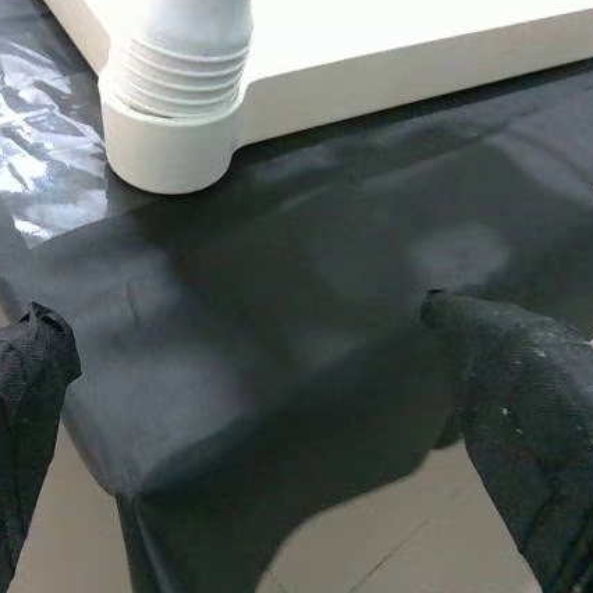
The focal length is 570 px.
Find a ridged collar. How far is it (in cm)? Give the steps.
Position in the image: (184, 77)
Edges: (109, 51), (244, 70)
Size in pixels = sqrt((244 - 109)^2 + (70 - 51)^2) = 136 px
Real size: about 5.3 cm
Depth = focal length * real size / size in pixels = 570 * 5.3 / 136 = 22.2 cm
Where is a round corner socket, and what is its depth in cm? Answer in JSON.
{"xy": [170, 152], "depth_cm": 22.7}
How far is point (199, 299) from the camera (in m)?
0.22
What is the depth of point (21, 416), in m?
0.08
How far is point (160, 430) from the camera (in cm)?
18.2
